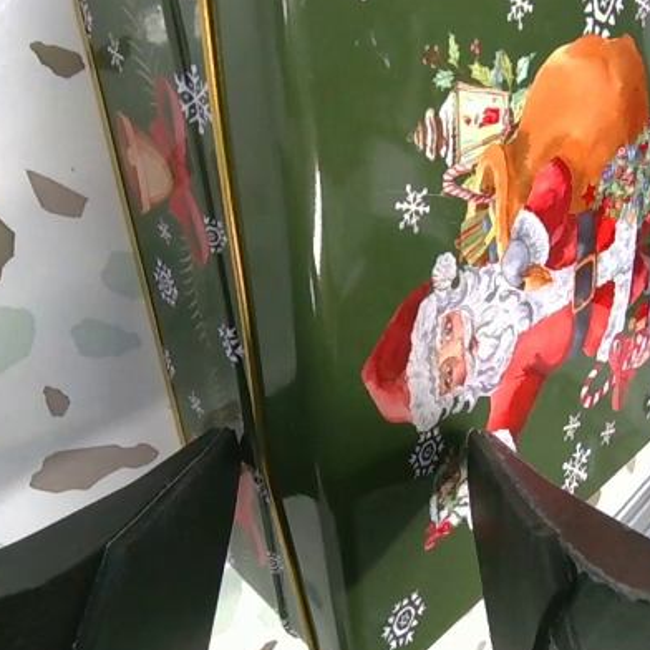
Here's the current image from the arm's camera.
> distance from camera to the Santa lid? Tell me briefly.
Roughly 13.2cm from the viewpoint.
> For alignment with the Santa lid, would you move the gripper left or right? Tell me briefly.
Should be right.
